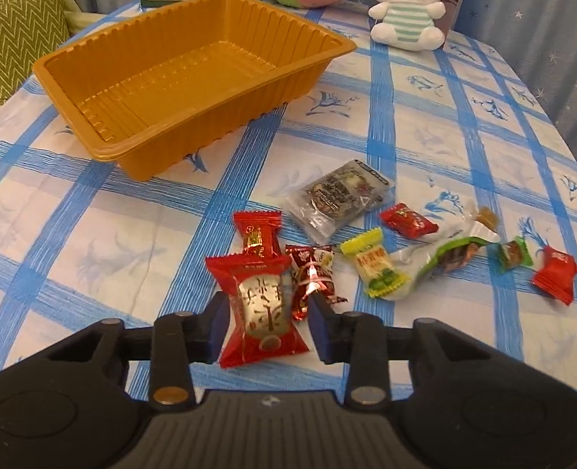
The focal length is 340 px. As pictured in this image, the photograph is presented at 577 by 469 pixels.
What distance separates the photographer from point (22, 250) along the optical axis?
0.198 metres

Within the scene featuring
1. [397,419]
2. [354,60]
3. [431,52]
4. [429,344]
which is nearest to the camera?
[397,419]

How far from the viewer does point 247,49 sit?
379 mm

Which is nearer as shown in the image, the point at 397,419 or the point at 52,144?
the point at 397,419

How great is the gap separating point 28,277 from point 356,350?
230 millimetres

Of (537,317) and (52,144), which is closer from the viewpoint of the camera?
(537,317)

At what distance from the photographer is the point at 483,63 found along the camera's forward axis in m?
0.510

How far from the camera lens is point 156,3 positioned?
18.34 inches

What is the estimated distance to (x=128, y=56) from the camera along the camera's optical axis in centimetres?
31.0

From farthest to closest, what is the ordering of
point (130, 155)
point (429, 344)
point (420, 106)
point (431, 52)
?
point (431, 52), point (420, 106), point (130, 155), point (429, 344)

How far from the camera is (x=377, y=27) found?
16.70 inches

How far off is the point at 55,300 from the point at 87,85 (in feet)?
0.797

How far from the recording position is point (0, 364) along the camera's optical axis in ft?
0.489

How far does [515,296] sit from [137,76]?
446 mm

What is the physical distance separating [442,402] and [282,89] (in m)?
0.290

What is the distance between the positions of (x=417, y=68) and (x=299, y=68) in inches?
10.46

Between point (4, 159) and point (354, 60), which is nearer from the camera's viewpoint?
point (4, 159)

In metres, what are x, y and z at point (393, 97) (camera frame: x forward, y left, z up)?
(0.363, -0.127, 0.161)

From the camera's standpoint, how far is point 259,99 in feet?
0.903

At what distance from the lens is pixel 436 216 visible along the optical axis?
0.269 m

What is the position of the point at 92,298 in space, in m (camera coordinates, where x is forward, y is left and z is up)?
(0.191, 0.127, -0.044)

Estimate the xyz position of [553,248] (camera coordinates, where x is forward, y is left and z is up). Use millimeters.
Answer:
(266, -274, -19)

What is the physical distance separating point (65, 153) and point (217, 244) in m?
0.180
